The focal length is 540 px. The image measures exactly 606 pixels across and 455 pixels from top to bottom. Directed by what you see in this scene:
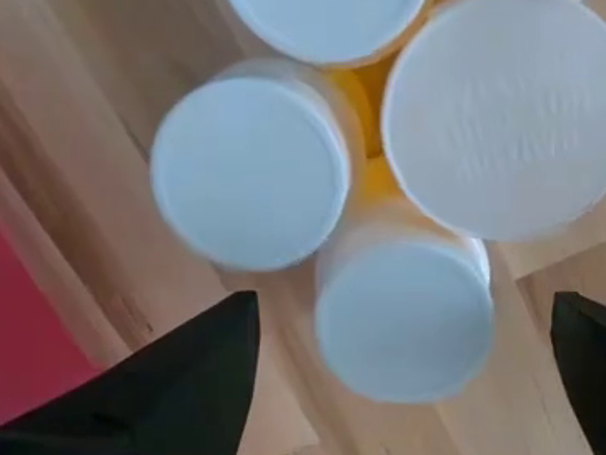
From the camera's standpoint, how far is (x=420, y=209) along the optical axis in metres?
0.109

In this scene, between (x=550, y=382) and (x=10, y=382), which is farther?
(x=10, y=382)

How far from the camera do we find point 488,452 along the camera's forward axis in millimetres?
192

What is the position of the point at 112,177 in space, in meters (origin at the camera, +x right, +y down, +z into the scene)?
(-0.060, -0.016, 0.178)

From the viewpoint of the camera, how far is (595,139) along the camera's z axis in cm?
9.0

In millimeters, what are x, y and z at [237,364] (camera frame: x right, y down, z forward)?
(-11, 23, 93)

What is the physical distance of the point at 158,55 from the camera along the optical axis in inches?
6.42

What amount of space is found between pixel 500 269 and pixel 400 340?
7.9 cm

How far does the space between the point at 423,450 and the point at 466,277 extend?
123mm

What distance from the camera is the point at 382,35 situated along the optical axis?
86 mm

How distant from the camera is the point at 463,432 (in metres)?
0.191

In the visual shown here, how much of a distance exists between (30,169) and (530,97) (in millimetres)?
156

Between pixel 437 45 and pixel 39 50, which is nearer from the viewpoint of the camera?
pixel 437 45

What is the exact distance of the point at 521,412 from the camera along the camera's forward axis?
0.185 meters

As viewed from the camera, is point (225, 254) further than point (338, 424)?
No

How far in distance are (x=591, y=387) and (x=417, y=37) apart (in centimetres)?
6.6

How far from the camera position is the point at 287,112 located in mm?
92

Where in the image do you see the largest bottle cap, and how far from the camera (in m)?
[510, 112], 0.090 m
